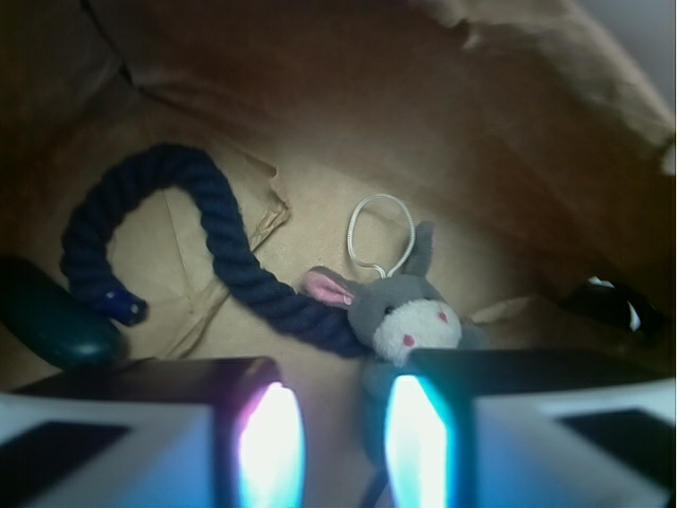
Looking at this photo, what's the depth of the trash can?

no trash can in view

Distance from camera to the surface at [620, 269]: does it exceed 200 mm? (Y/N)

N

Point to the paper bag.

[317, 138]

At which pixel can you see the gray animal, and how far away, in mm?

[410, 320], 122 mm

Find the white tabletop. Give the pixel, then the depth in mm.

no white tabletop in view

